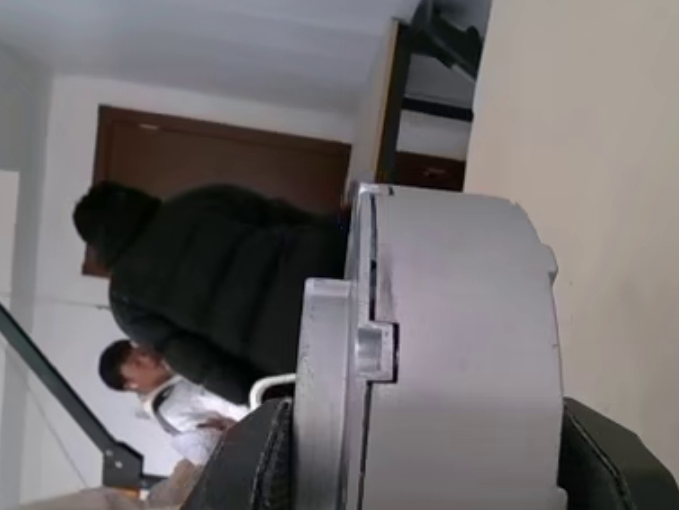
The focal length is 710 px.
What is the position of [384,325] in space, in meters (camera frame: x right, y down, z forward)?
(0.005, 0.008, 0.085)

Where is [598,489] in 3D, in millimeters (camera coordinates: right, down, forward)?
(29, 26, 77)

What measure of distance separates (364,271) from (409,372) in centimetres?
1.5

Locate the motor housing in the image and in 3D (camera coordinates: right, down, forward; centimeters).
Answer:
(440, 460), at (1.1, 2.3, 7.9)

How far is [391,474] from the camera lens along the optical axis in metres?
0.079

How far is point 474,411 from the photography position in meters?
0.081

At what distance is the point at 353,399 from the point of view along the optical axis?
0.266 ft

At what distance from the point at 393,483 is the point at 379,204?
0.128 feet

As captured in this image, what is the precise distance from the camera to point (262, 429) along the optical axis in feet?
0.287

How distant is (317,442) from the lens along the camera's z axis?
0.288ft

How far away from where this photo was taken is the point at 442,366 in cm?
8.3

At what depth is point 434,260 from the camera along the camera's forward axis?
9.2 centimetres

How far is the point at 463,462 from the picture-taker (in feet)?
0.260

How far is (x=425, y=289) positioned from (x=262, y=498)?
0.032m
